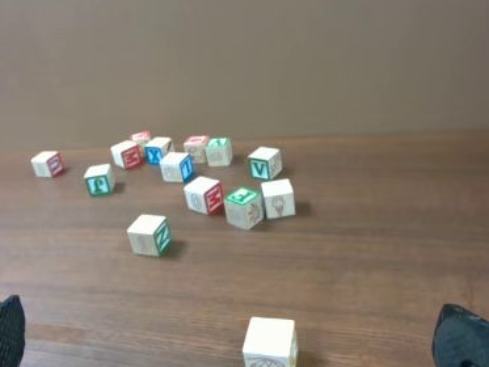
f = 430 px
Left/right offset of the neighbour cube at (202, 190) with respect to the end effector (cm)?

3cm left

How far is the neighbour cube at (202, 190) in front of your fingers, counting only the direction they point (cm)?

Approx. 34cm

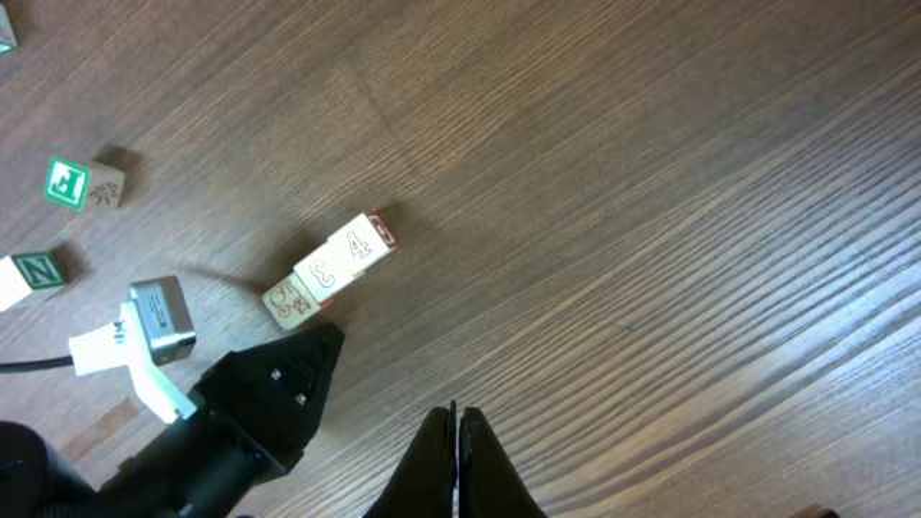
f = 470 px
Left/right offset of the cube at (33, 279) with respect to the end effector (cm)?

30cm left

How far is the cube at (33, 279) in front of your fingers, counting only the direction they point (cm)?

Approx. 22cm

